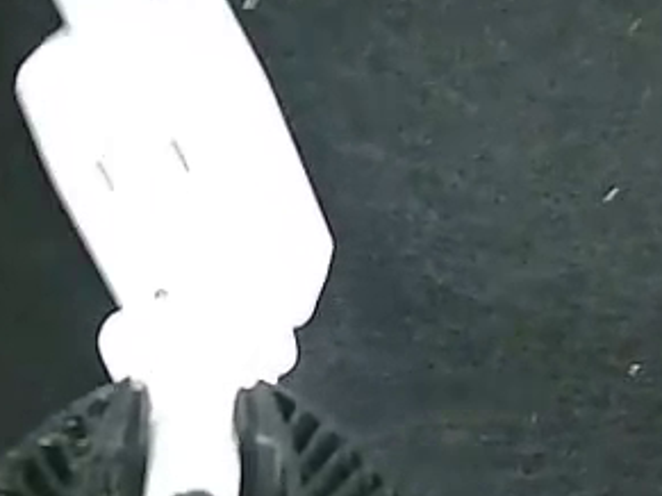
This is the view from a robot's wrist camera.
Question: The spot at pixel [349, 463] is how far from the camera?
A. 218 mm
B. 416 mm
C. 60 mm
D. 114 mm
Answer: D

Question: Next, the distance between the white plug at [192, 374] and the white socket at [180, 176].
A. 49 mm
B. 13 mm
C. 95 mm
D. 26 mm
Answer: D

Question: Report the depth value at the white plug at [192, 374].
A. 202 mm
B. 308 mm
C. 132 mm
Answer: C

